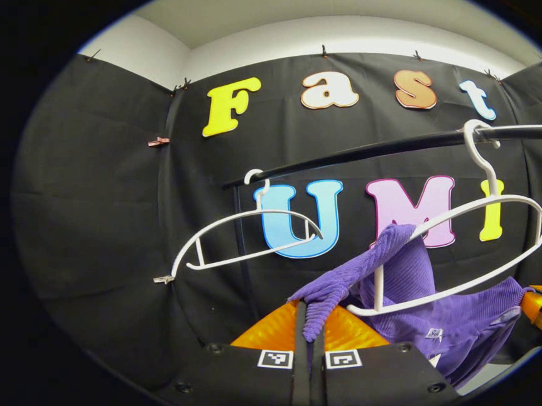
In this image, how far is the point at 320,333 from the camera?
0.084m

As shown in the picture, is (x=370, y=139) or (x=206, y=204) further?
(x=206, y=204)

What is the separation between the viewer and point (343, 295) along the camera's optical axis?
11.8 centimetres

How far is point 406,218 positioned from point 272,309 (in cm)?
69.4

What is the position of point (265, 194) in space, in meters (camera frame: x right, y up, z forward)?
(-0.019, 0.034, 0.747)

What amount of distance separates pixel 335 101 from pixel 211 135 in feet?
1.816

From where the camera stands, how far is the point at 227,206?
2.664ft

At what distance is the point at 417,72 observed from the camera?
555 millimetres

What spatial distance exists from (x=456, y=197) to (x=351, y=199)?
0.438 meters

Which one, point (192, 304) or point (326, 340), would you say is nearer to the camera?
point (326, 340)

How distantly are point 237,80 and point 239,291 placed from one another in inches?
44.51

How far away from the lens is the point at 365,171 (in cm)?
64.4

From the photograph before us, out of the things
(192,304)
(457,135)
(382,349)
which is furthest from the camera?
(192,304)

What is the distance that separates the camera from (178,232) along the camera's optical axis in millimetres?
868

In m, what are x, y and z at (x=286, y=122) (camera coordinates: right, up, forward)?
(0.051, 0.364, 0.744)

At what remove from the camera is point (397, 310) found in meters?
0.128

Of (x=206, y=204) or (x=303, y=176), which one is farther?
(x=206, y=204)

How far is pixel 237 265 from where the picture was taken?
0.805 m

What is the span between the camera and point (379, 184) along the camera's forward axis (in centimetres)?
61.9

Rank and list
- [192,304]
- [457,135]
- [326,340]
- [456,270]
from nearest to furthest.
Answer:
[326,340] < [457,135] < [456,270] < [192,304]

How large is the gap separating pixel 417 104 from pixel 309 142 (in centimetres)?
52.0

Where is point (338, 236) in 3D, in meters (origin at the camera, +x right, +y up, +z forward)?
(0.237, -0.139, 0.677)

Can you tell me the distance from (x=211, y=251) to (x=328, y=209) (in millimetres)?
539
